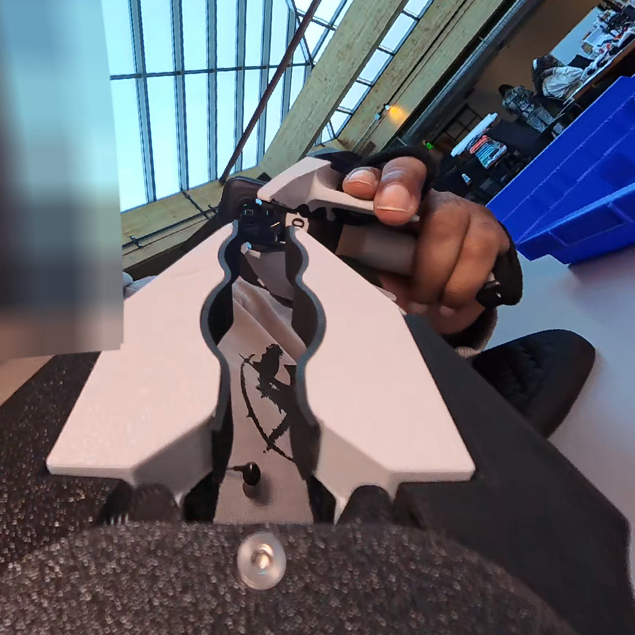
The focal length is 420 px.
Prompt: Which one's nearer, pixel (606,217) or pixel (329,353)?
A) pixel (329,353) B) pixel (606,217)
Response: A) pixel (329,353)

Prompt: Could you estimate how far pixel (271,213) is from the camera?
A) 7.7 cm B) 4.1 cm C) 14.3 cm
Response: C) 14.3 cm

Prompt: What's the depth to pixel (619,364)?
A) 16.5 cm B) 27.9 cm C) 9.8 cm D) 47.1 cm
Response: B) 27.9 cm

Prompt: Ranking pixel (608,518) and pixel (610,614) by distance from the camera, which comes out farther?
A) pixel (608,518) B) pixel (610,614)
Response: A) pixel (608,518)

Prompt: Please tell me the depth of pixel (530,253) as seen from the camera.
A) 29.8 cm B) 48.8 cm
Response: B) 48.8 cm

